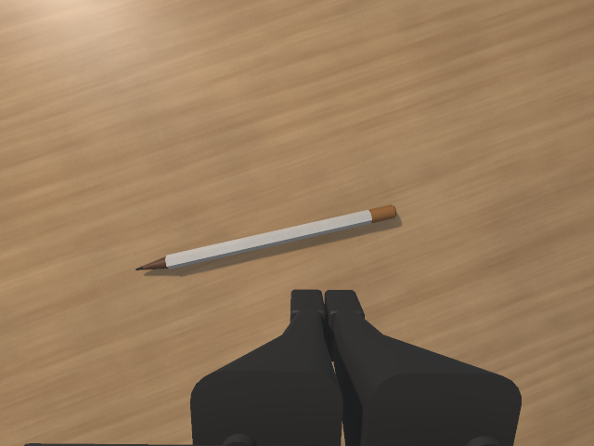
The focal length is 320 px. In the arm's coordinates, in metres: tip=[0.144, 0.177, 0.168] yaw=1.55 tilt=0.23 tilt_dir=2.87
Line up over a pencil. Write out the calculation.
Pencil: pixel (272, 238)
Where the gripper would land: (304, 276)
Gap right in the image ≈ -0.017 m
Gap up in the image ≈ 0.021 m
Image right, in the arm's axes = (cos(yaw), sin(yaw)) = (cos(1.55), sin(1.55)) = (0.021, 1.000)
Image up, in the arm's axes = (-sin(yaw), cos(yaw)) = (-1.000, 0.021)
Move = gap right × image right + gap up × image up = -0.017 × (0.021, 1.000) + 0.021 × (-1.000, 0.021) = (-0.021, -0.017) m
Target = tip + move = (0.144, 0.177) + (-0.021, -0.017) = (0.123, 0.160) m
Length of the move = √((-0.021)² + (-0.017)²) = 0.027 m
Lined up to begin with (within 0.02 m)? 0.027 ≥ 0.02, so no
